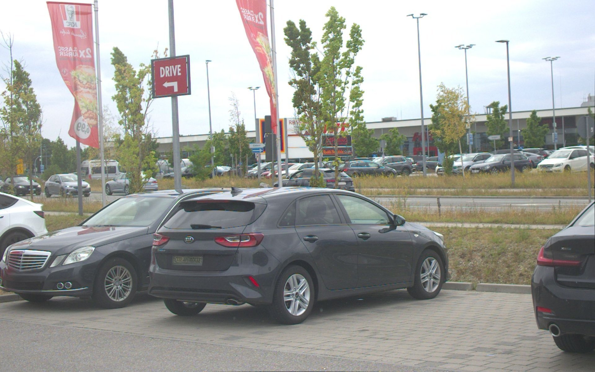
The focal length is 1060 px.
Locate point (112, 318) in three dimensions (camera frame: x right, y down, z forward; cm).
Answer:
(-214, 158, 1243)

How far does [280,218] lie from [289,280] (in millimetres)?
665

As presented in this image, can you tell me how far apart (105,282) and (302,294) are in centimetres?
298

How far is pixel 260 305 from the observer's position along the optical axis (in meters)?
10.9

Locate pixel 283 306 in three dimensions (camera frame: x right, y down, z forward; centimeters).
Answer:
(-13, 128, 1102)

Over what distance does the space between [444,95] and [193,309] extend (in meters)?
45.4

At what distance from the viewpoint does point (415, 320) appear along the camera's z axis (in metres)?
11.7

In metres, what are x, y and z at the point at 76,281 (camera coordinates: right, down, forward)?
(-2.67, 1.20, 12.93)

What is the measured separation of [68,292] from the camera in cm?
1290

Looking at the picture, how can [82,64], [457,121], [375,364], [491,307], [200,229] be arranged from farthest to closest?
[457,121], [82,64], [491,307], [200,229], [375,364]

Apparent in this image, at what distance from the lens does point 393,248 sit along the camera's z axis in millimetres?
12498

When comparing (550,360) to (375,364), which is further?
(375,364)

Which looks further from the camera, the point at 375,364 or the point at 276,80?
the point at 276,80

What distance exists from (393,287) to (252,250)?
2.32m

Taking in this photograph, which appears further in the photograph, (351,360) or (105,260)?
(105,260)

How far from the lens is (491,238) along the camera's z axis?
22.8m

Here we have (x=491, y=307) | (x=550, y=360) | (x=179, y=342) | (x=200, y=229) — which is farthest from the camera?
(x=491, y=307)

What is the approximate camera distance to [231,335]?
10794mm

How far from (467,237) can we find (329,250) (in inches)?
483

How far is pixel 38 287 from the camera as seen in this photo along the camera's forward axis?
1313 centimetres

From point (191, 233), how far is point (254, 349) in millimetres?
1902

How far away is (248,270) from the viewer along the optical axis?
10.9 metres

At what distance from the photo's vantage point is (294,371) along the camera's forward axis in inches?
337
